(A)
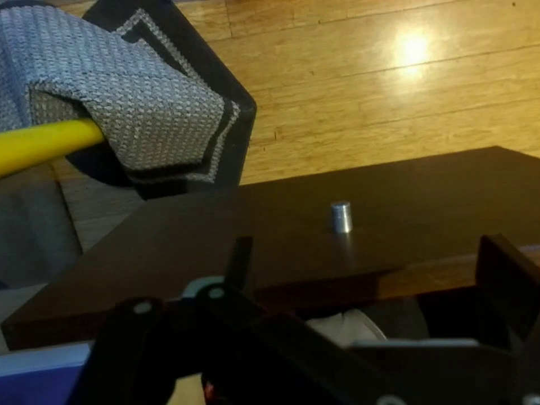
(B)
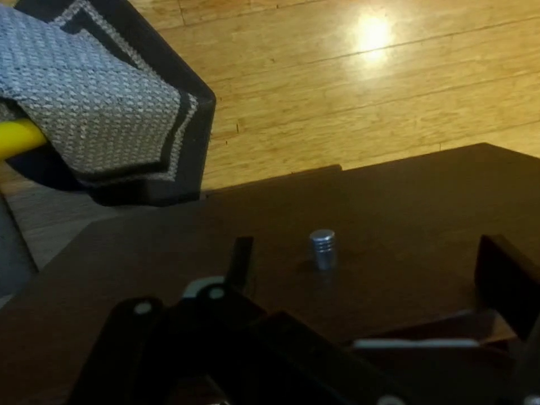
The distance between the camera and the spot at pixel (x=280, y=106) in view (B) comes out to 108 cm.
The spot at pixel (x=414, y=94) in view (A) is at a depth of 110 cm.
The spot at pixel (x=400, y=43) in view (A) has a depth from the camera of 107 cm.
